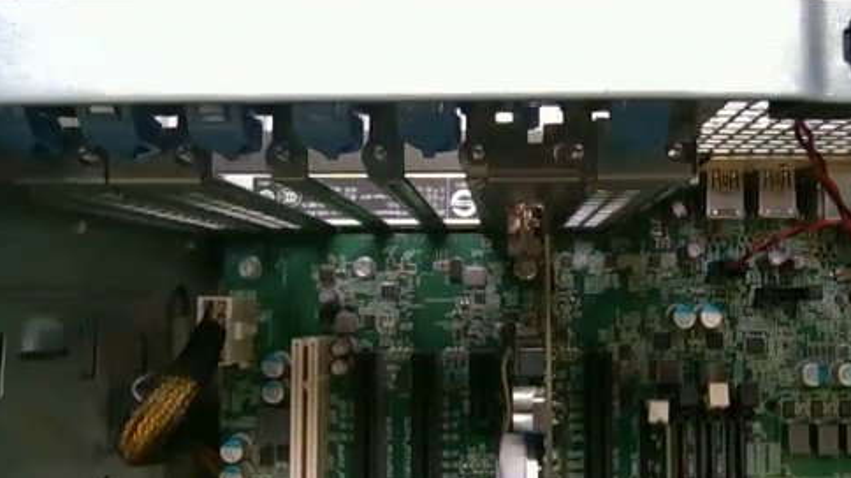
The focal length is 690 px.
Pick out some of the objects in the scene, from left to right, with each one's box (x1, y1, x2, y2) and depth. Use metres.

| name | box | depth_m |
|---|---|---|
| blue plastic clip | [77, 105, 165, 158] | 0.133 |
| black yellow cable bundle | [118, 316, 227, 466] | 0.183 |
| blue plastic clip | [185, 104, 264, 160] | 0.133 |
| blue plastic clip | [292, 102, 364, 160] | 0.133 |
| blue plastic clip | [397, 102, 461, 158] | 0.134 |
| blue plastic clip | [608, 100, 672, 153] | 0.133 |

